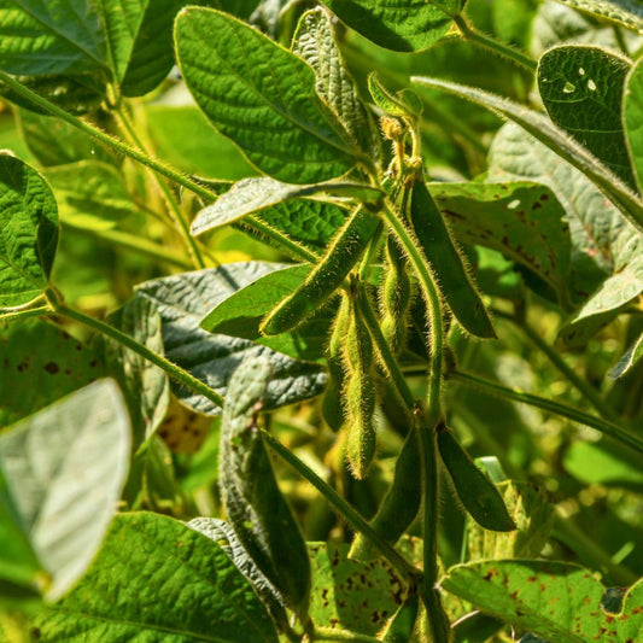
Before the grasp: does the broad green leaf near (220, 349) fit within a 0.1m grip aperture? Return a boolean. True
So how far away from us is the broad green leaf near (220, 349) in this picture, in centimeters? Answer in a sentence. The camera is separated from the broad green leaf near (220, 349) by 43cm.
